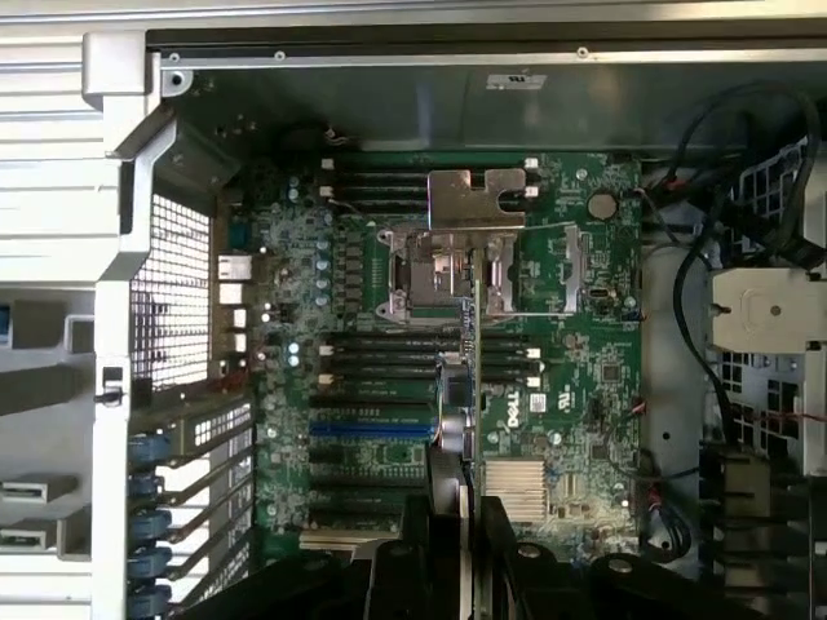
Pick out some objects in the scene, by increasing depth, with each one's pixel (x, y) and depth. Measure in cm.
blue expansion slot: [144, 448], 24.9 cm
blue expansion slot: [145, 563], 25.1 cm
blue expansion slot: [146, 485], 25.1 cm
blue expansion slot: [147, 525], 25.2 cm
black cable: [795, 204], 28.9 cm
black cable: [729, 425], 35.4 cm
black cable: [679, 532], 36.7 cm
black cable: [636, 475], 36.9 cm
blue expansion slot: [424, 432], 37.6 cm
black memory slot: [332, 337], 37.8 cm
black memory slot: [370, 357], 37.9 cm
black memory slot: [406, 375], 38.0 cm
black memory slot: [335, 482], 38.3 cm
black memory slot: [336, 402], 38.3 cm
black memory slot: [317, 512], 38.3 cm
black memory slot: [330, 455], 38.3 cm

